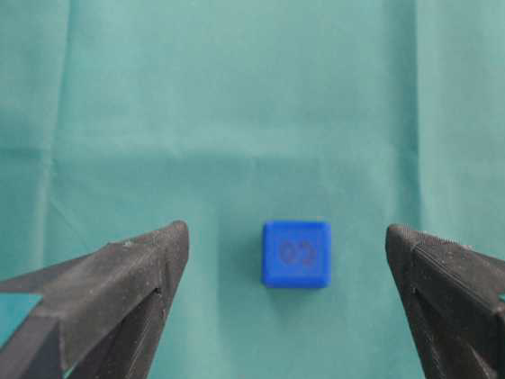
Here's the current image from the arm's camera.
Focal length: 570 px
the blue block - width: 38 millimetres
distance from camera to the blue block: 323 millimetres
